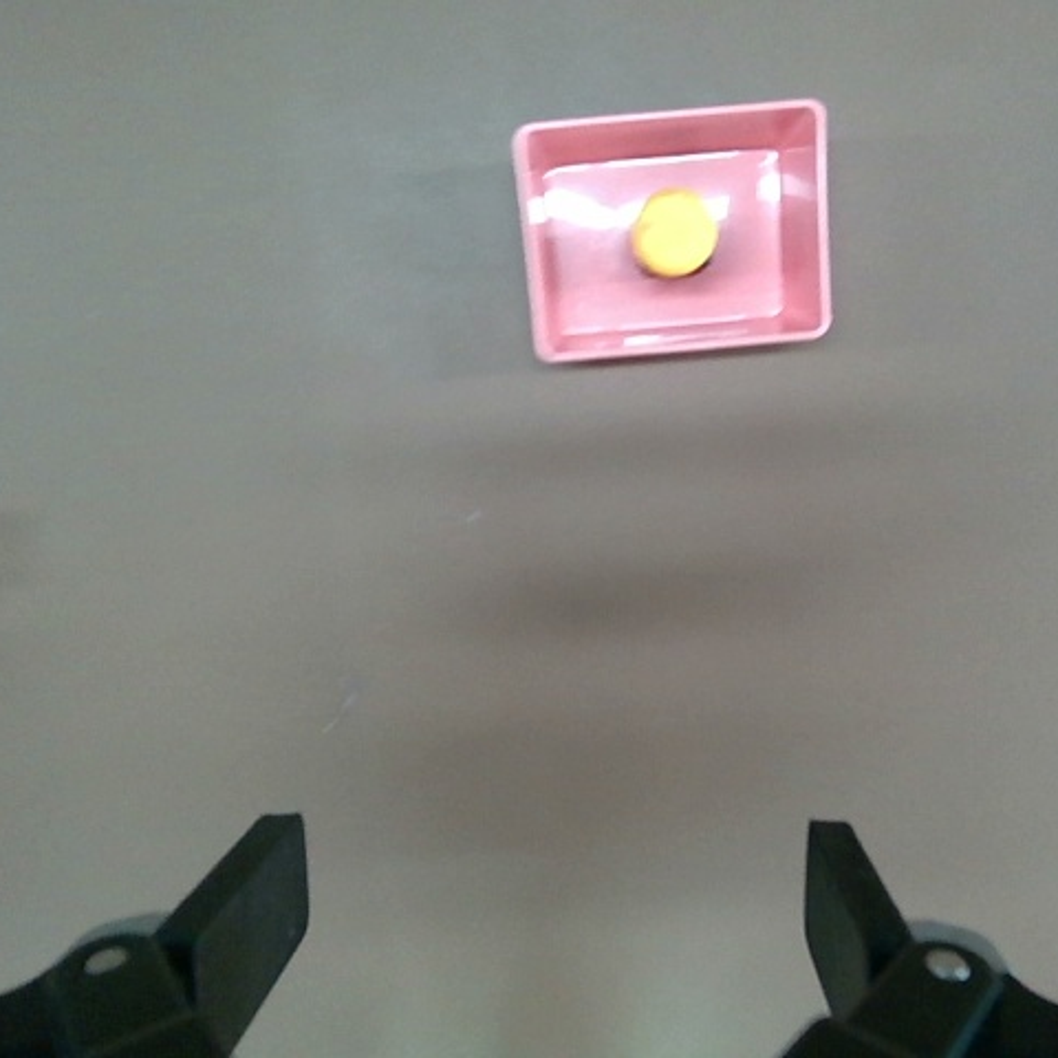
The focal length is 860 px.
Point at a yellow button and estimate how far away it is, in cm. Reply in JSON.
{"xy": [675, 230], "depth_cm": 39.4}
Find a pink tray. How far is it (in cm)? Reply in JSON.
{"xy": [754, 159], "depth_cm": 46.0}
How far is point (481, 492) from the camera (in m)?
0.506
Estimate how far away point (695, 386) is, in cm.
49.4
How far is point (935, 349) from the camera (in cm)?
49.2
